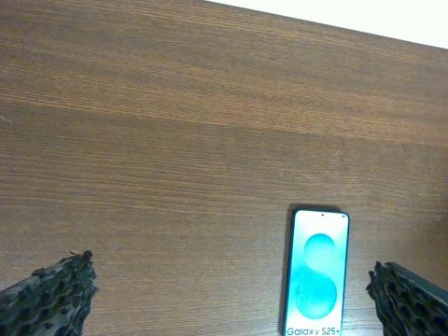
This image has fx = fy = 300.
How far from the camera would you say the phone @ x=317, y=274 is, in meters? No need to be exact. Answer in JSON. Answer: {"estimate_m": 0.36}
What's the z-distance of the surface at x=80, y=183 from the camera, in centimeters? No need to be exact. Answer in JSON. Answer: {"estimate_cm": 33}
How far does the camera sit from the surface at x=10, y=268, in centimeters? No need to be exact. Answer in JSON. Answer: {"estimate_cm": 31}
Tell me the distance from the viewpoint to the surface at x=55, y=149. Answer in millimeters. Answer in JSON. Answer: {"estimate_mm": 324}
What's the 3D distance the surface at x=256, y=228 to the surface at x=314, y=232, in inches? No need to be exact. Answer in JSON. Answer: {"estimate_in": 3}
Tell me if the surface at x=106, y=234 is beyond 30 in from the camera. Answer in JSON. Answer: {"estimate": false}
